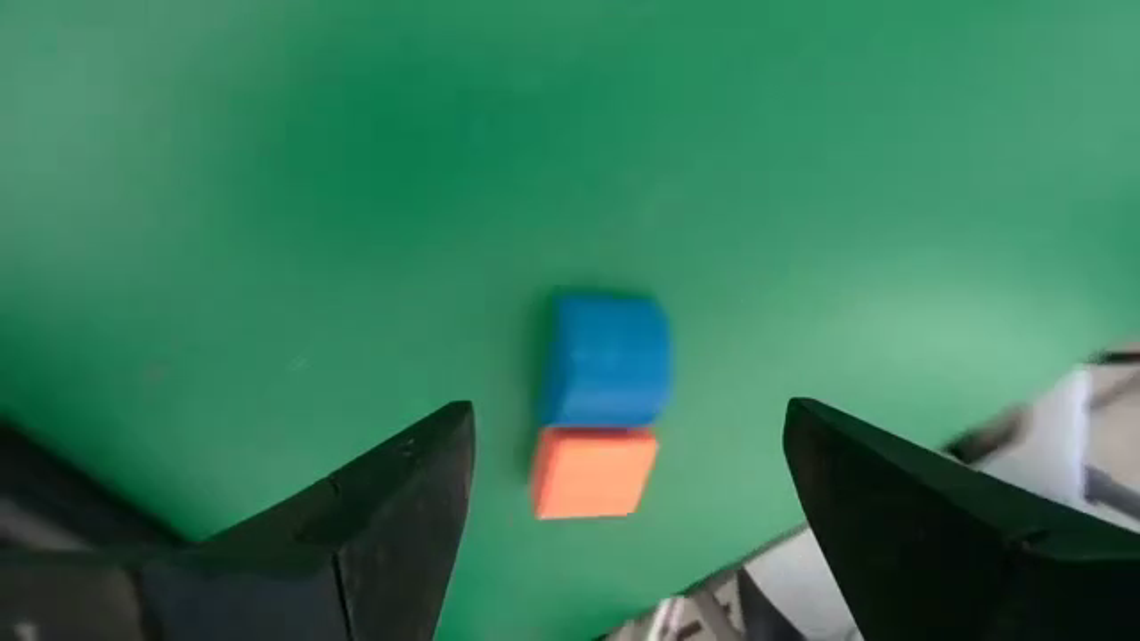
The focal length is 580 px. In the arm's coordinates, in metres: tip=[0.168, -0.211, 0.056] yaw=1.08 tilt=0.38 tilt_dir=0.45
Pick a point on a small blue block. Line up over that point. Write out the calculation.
Small blue block: at (608, 365)
Going straight down, the gripper lands at: (537, 272)
Offset right in the picture ~ 0.014 m
Offset up in the picture ~ -0.020 m
Picture right, in the arm's axes = (cos(yaw), sin(yaw)) = (cos(1.08), sin(1.08)) = (0.471, 0.882)
Picture up, in the arm's axes = (-sin(yaw), cos(yaw)) = (-0.882, 0.471)
Move = offset right * picture right + offset up * picture up = 0.014 * (0.471, 0.882) + (-0.020) * (-0.882, 0.471) = (0.024, 0.003) m
Goal = tip + move = (0.168, -0.211) + (0.024, 0.003) = (0.192, -0.208) m
Length of the move = sqrt(0.024**2 + 0.003**2) = 0.024 m
Lined up before moving (within 0.02 m)? 0.024 >= 0.02, so no
